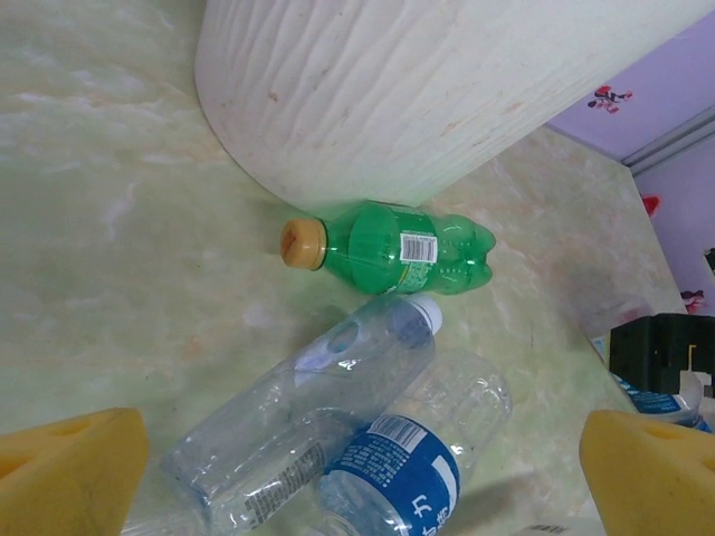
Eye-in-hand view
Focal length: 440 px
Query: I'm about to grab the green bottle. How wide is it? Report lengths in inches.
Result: Probably around 2.2 inches.
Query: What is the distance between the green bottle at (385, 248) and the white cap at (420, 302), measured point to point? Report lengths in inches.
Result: Close to 1.8 inches.
